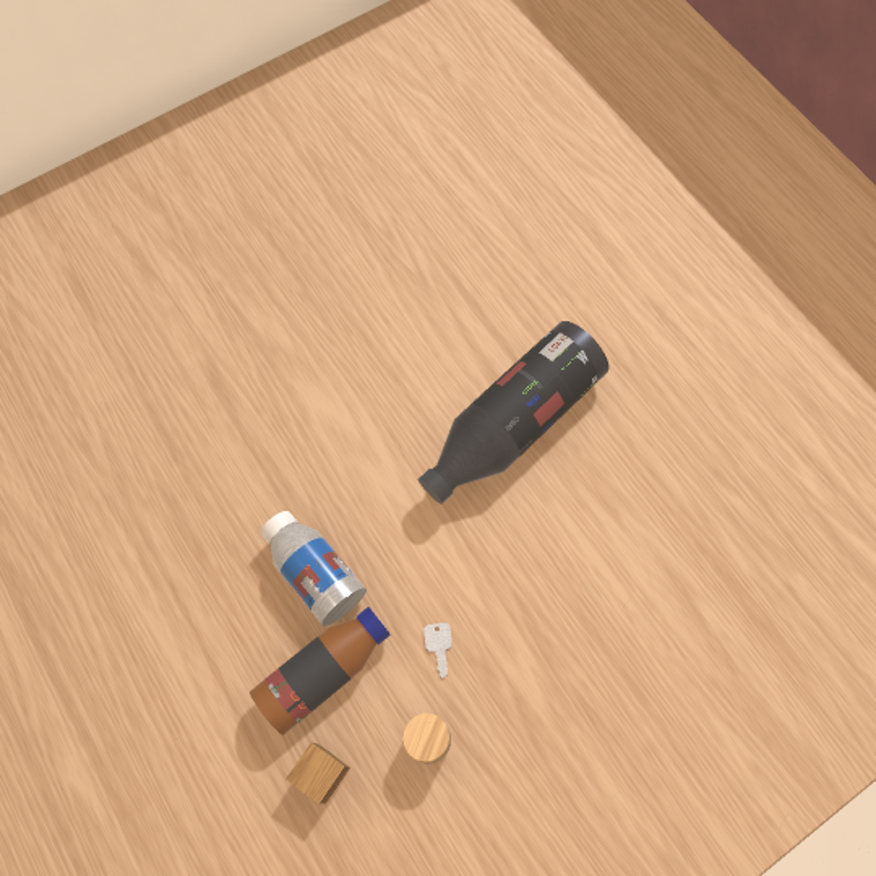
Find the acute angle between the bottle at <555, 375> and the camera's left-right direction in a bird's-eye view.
44 deg
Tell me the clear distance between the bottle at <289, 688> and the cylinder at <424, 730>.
5.8 cm
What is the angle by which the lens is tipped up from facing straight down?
22 deg
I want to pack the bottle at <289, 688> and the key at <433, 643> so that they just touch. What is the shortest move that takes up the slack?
3.0 cm
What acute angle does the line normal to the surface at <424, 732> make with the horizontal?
90 deg
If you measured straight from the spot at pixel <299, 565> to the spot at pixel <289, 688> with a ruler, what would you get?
9.7 cm
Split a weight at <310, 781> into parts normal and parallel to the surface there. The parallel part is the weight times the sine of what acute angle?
0 deg
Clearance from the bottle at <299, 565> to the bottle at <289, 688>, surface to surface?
0.5 cm
